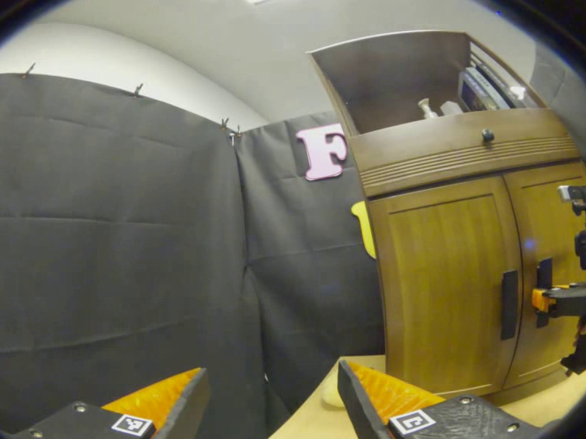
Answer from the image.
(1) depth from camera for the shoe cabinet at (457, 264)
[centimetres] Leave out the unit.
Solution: 34.5
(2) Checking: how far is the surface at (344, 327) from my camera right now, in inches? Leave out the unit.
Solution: 32.3
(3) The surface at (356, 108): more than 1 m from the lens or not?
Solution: no
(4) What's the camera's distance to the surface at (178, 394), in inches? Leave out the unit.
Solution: 3.4
